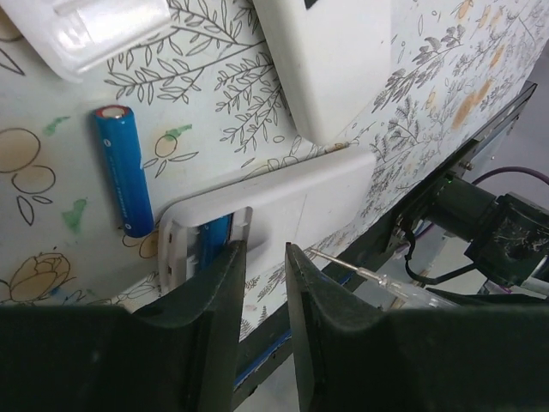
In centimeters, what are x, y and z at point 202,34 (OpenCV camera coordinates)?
(-2.0, -5.3, 10.1)

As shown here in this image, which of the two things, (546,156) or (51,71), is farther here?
(546,156)

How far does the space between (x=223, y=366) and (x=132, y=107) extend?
0.246ft

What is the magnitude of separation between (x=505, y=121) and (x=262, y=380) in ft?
1.702

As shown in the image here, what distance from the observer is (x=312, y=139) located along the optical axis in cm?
14.6

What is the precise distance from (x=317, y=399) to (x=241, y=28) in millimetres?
108

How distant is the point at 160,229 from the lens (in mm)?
127

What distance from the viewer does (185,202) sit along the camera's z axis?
12.8 cm

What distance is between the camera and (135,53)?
0.091m

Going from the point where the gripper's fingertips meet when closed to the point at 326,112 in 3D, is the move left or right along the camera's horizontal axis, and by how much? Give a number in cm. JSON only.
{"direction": "right", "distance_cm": 2.5}

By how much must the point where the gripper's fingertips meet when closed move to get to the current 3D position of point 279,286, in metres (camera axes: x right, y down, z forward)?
(0.010, 0.037, 0.092)

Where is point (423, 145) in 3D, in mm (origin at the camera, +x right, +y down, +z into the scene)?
(141, -58, 303)

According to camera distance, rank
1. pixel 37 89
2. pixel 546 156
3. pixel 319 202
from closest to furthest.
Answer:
1. pixel 37 89
2. pixel 319 202
3. pixel 546 156

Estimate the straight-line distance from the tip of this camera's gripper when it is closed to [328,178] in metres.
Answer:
0.050

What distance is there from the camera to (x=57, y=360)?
0.031m

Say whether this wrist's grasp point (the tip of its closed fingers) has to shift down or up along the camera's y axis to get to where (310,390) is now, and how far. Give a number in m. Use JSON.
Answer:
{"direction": "down", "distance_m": 0.020}

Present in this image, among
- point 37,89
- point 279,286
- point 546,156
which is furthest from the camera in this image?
point 546,156

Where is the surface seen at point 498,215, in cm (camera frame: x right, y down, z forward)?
(24.4, 0.7, 35.2)

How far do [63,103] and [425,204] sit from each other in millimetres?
395

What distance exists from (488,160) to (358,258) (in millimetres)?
415

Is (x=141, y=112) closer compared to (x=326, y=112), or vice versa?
(x=141, y=112)

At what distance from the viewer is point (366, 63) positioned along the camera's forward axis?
13.7 cm

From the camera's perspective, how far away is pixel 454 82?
0.276 meters

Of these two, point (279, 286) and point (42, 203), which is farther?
point (279, 286)

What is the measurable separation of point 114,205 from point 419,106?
228mm

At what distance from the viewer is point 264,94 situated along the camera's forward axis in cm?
13.2

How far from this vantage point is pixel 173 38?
9.6cm
